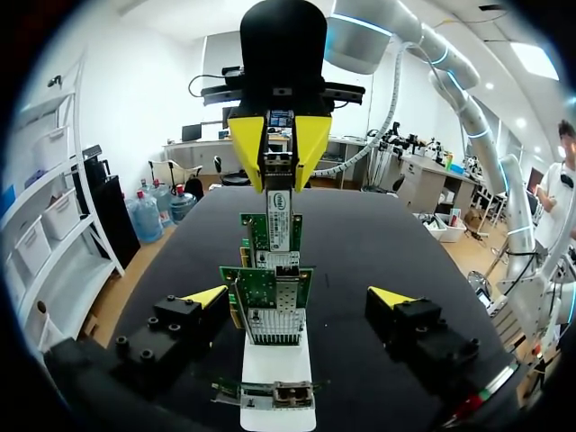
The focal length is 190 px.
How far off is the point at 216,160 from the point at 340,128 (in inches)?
74.31

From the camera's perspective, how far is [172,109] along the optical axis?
6.451ft

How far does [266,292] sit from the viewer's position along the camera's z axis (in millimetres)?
135

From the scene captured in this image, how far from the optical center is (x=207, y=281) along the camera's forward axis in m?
0.29

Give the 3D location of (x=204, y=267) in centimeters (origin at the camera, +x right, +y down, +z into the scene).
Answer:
(-16.9, 8.8, 31.1)

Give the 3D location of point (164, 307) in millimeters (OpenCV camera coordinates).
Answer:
(-57, 38, 60)

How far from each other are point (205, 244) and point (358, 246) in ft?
1.08

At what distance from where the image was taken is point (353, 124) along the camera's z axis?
2.54 metres

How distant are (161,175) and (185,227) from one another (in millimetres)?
1792

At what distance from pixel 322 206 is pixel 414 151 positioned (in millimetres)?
1874

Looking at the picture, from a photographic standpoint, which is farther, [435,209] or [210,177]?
[210,177]

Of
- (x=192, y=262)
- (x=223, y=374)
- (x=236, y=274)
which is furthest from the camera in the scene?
(x=192, y=262)

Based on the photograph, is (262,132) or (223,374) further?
(223,374)

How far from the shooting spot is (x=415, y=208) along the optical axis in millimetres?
1727

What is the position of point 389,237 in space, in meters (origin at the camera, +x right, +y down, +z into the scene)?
(0.228, 0.042, 0.429)

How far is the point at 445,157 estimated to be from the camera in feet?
6.86

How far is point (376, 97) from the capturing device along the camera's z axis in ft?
7.58

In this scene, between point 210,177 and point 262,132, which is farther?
point 210,177

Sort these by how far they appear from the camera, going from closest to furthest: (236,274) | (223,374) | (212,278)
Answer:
(236,274) → (223,374) → (212,278)

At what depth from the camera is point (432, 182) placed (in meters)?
1.57

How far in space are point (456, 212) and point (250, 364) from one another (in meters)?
2.38

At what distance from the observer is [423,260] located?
0.35 metres

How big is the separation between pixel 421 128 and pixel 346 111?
4.317ft
